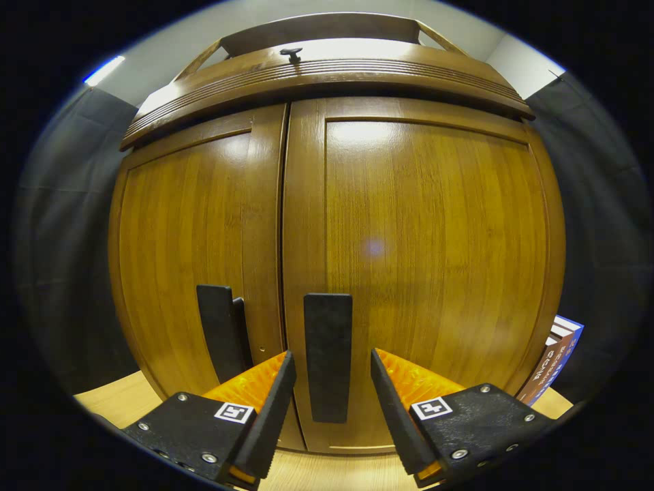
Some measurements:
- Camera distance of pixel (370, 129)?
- approx. 16.1cm
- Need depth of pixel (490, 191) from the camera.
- approx. 14.7cm
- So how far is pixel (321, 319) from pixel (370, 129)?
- approx. 17.9cm
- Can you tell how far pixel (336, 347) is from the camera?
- approx. 14.6cm
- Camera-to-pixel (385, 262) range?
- approx. 16.3cm
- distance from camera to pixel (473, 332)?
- approx. 15.1cm
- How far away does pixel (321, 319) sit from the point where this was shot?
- approx. 14.8cm
